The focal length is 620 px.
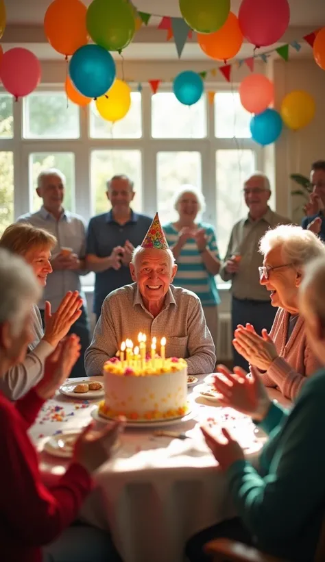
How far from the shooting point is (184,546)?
173cm

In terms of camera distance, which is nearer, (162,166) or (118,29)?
(118,29)

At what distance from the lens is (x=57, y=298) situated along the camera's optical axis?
470 centimetres

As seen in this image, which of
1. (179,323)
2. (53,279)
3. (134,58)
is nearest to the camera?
(179,323)

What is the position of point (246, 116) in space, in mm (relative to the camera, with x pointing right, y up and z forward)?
(824, 1610, 6102)

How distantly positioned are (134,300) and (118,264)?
1.67 m

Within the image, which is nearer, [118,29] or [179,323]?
[179,323]

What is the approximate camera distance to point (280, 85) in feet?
18.6

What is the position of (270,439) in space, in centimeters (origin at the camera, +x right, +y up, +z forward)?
(30, -44, 173)

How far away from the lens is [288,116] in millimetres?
5379

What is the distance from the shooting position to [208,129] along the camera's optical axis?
6066 mm

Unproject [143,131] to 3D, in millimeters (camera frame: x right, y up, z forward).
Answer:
(-182, 1442, 6016)

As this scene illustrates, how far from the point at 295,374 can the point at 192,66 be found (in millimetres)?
4347

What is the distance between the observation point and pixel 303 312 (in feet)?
5.14

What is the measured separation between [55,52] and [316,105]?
2.41 meters

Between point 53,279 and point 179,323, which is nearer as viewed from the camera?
point 179,323

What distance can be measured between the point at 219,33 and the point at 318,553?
355 cm

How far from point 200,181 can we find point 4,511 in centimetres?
506

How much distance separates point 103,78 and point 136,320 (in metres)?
1.82

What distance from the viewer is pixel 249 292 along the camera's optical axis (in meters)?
4.71

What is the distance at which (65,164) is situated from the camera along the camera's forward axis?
6.03 m

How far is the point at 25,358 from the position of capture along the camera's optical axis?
2.30m

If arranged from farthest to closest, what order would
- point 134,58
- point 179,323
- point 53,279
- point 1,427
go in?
point 134,58 → point 53,279 → point 179,323 → point 1,427
